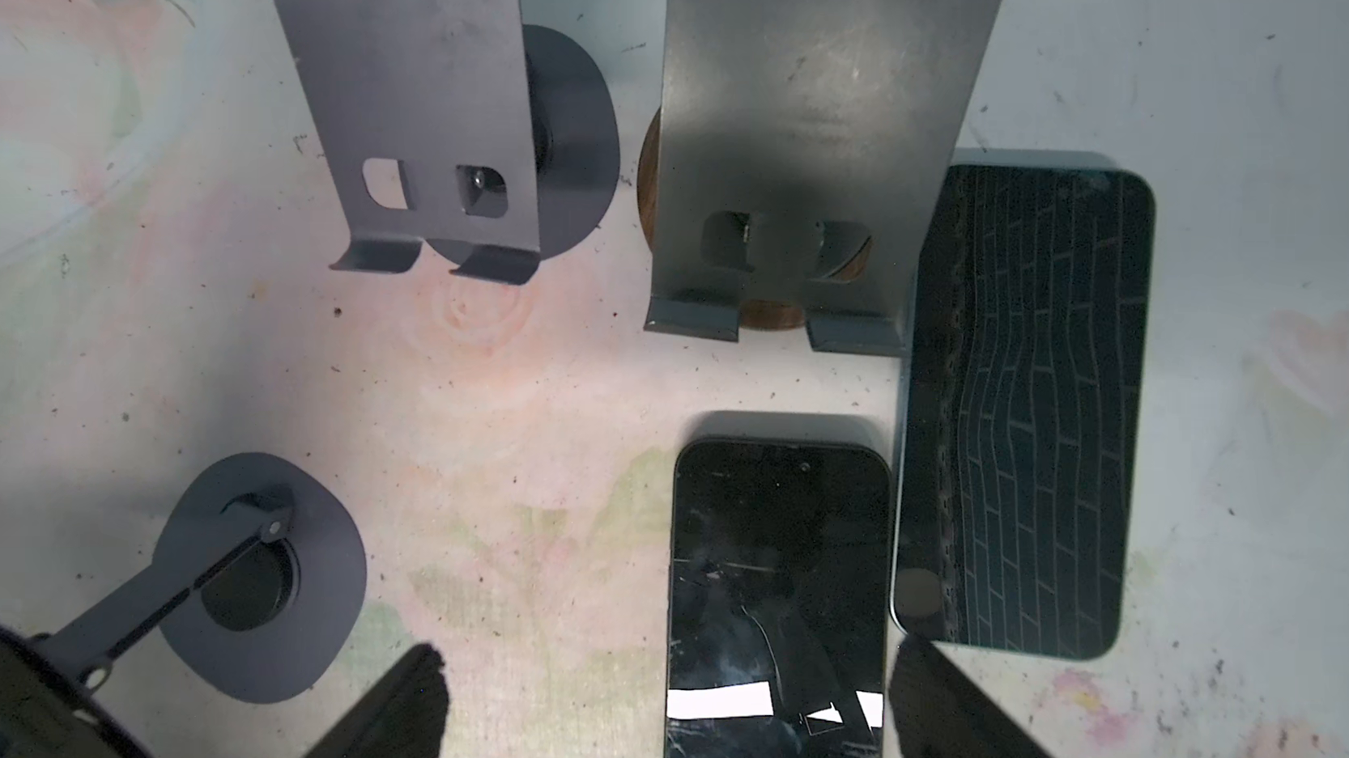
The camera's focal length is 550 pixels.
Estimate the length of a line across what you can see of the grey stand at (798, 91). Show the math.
True span ≈ 6.7 cm
Opposite edges: (664, 82), (967, 103)
Span in the image = √((967 − 664)² + (103 − 82)²) = 304 px
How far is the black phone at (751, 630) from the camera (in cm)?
18.2
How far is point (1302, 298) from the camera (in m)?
0.178
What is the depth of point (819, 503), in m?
0.182
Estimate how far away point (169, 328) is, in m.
0.214
